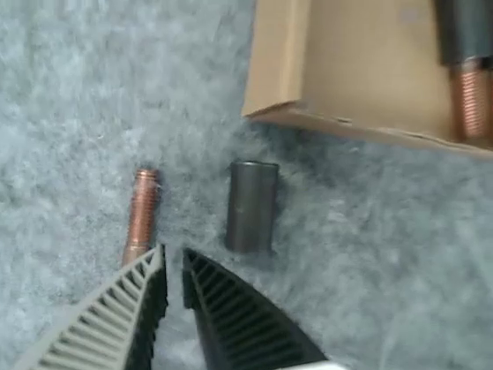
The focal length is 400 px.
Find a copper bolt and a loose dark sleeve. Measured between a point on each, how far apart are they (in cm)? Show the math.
Copper bolt: at (143, 217), depth ≈ 15.0 cm
Loose dark sleeve: at (251, 205), depth ≈ 14.9 cm
Gap in the image plane ≈ 4.1 cm
Depth gap = 15.0 − 14.9 = 0.1 cm
Straight-line distance = √(gap in the image plane² + depth gap²) = √(4.1² + 0.1²) = 4.1 cm
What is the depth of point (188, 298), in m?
0.12
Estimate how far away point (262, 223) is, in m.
0.15
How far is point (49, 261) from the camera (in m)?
0.15
